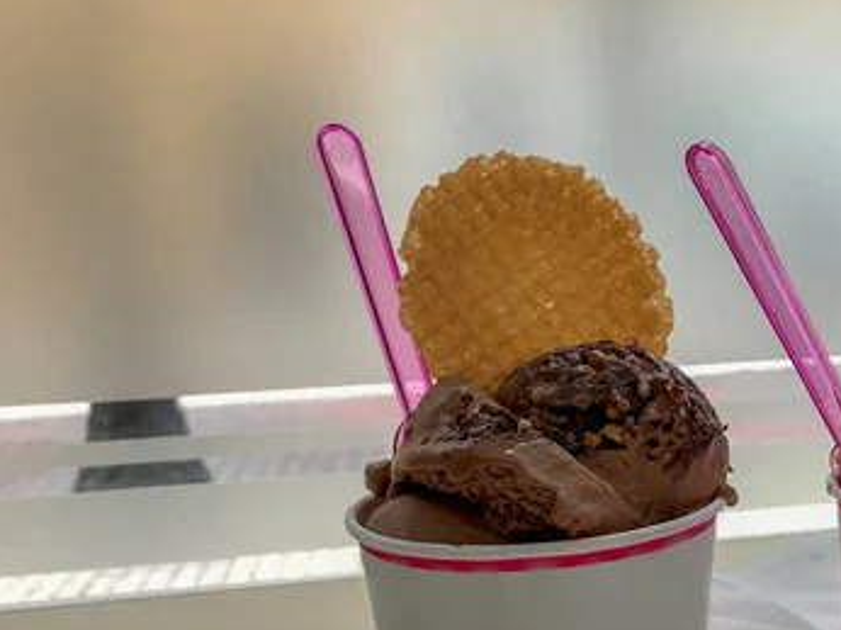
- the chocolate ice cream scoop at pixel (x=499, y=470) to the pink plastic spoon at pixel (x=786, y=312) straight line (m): 0.097
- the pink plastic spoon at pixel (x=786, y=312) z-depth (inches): 21.2
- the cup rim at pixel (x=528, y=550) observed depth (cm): 48.0
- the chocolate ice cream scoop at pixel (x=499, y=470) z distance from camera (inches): 19.0
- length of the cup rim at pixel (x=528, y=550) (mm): 84
